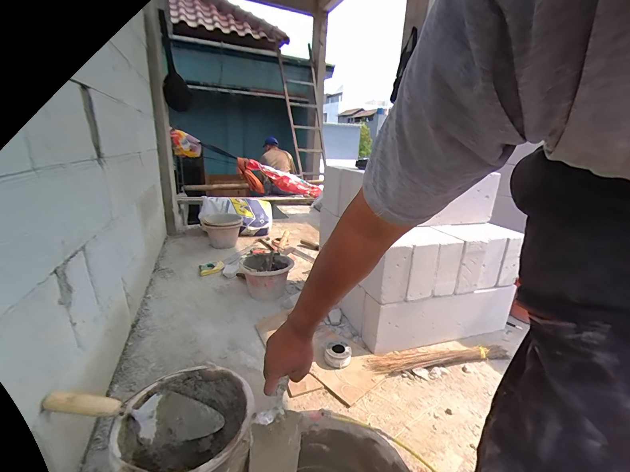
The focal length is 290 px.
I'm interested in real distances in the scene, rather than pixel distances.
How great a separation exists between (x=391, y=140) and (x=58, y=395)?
69.7cm

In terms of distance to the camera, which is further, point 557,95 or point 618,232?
point 618,232

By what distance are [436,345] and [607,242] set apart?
88.1 centimetres

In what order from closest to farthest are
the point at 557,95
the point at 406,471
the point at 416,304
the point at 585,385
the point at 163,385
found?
the point at 557,95
the point at 585,385
the point at 406,471
the point at 163,385
the point at 416,304

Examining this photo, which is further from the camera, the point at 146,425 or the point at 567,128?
the point at 146,425

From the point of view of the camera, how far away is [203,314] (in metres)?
1.217

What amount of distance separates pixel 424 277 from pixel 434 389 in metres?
0.337

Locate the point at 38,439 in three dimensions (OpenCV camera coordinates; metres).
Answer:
(-0.474, 0.350, 0.494)

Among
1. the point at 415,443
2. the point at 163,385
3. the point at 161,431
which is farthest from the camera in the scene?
the point at 415,443

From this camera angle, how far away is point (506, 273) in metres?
1.072

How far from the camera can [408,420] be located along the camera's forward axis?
2.499 ft

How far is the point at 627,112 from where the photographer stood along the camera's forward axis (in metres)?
0.165

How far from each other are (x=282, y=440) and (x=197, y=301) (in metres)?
0.942

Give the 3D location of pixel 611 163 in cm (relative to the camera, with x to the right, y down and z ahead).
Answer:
(20.1, -4.9, 19.5)

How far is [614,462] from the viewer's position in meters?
0.252

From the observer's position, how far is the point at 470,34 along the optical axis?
183mm

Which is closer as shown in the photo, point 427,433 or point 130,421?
point 130,421

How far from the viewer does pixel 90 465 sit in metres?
0.631

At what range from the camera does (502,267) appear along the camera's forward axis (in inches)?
41.28

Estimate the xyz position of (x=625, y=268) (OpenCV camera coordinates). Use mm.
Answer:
(296, 31, 273)

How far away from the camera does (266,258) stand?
1.449 metres

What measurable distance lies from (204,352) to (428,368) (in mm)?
744

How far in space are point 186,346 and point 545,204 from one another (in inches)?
41.55
